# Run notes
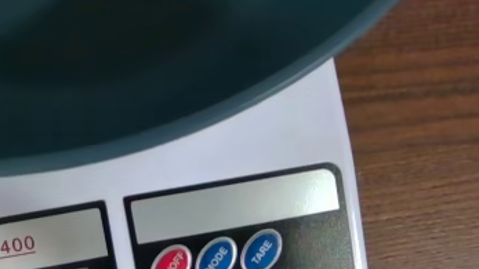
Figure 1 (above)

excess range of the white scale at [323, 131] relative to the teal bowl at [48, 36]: 1.1 in
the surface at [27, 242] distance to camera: 5.0 in
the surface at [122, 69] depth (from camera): 4.5 in
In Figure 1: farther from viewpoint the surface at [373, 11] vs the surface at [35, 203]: the surface at [35, 203]
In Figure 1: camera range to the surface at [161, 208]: 5.3 in
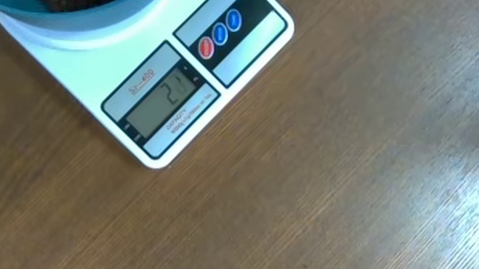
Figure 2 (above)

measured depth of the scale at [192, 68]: 12.7 in
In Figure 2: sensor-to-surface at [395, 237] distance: 13.4 in
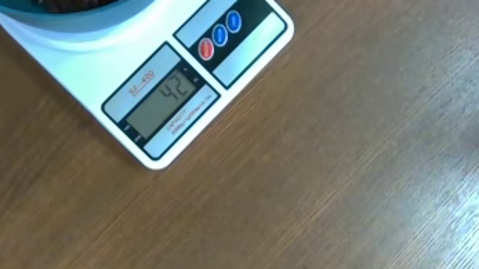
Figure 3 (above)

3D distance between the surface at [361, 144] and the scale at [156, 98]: 6.2 in
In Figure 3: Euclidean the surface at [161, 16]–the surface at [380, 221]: 8.6 in
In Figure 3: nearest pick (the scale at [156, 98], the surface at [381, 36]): the scale at [156, 98]
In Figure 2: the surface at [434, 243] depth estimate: 13.5 in
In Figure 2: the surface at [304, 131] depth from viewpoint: 13.6 in
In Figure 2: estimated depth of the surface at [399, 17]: 14.7 in
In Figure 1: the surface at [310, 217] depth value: 5.7 in
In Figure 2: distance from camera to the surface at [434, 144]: 14.1 in
